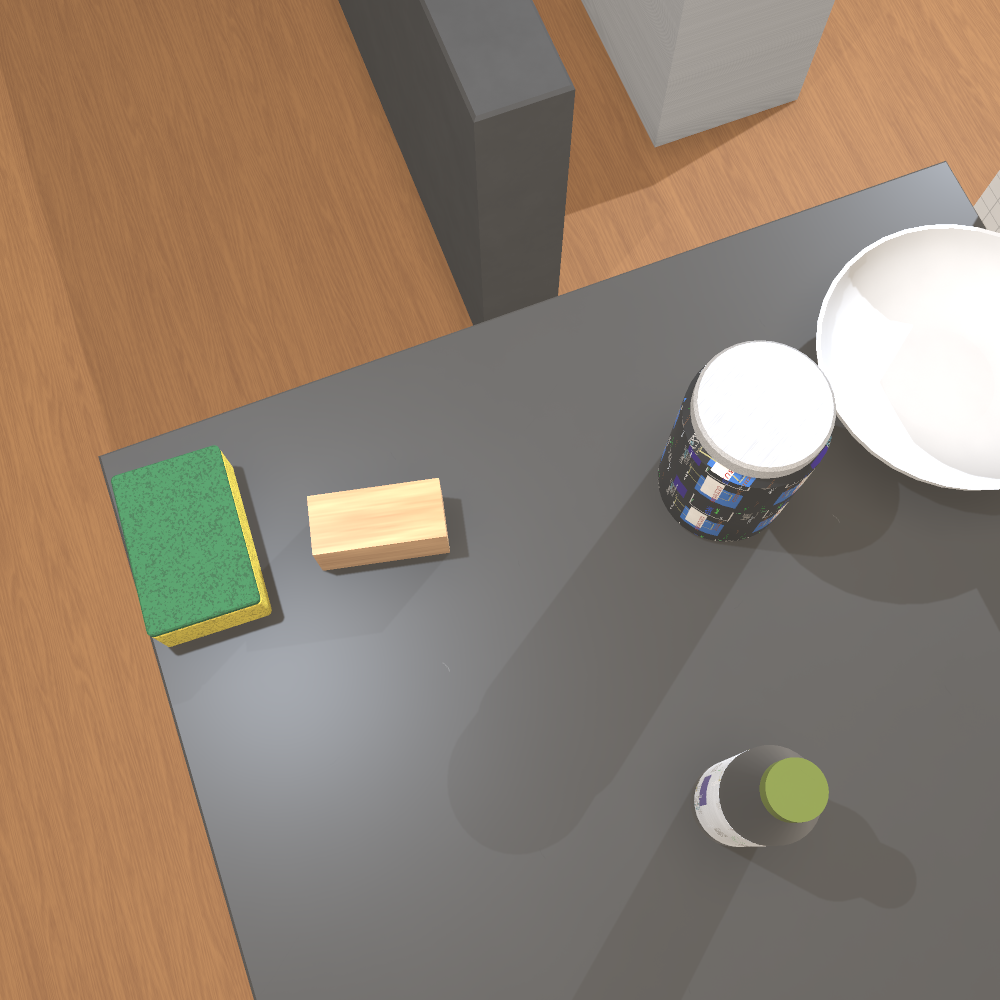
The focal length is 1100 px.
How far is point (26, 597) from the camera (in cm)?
157.5
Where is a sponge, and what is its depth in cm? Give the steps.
Position in the image: (190, 546)
Edges: (165, 460), (212, 632)
Span in the image = sqrt((212 - 165)^2 + (632 - 460)^2) = 178 px
Real span: about 11.4 cm
Depth = focal length * real span / span in the image = 1100 * 11.4 / 178 = 70.4 cm
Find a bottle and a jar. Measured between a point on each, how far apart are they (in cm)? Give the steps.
Bottle: at (759, 798), depth: about 54.0 cm
Jar: at (745, 439), depth: about 60.3 cm
Difference in the image plane: about 18.0 cm
Depth difference = 60.3 - 54.0 = 6.3 cm
Straight-line distance = sqrt(difference in the image plane^2 + depth difference^2) = sqrt(18.0^2 + 6.3^2) = 19.1 cm
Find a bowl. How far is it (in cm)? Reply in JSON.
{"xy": [920, 353], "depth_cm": 76.3}
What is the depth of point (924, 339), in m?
0.766
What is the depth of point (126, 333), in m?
1.701
